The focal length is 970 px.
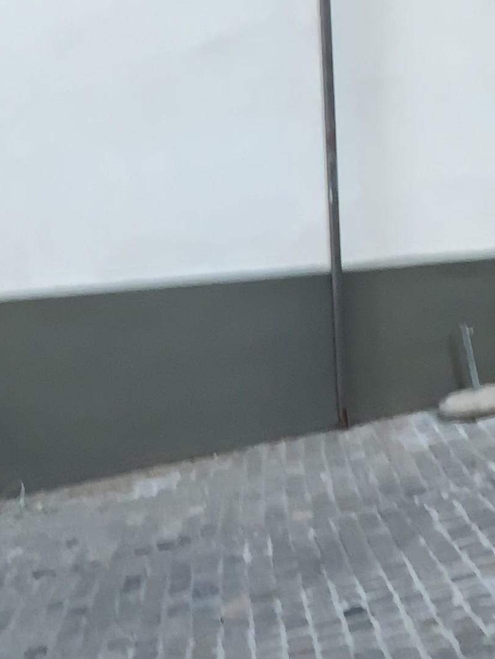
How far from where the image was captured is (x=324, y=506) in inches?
181

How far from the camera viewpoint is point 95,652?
3438 mm

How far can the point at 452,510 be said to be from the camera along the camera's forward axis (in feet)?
13.5

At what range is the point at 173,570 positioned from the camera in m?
4.18
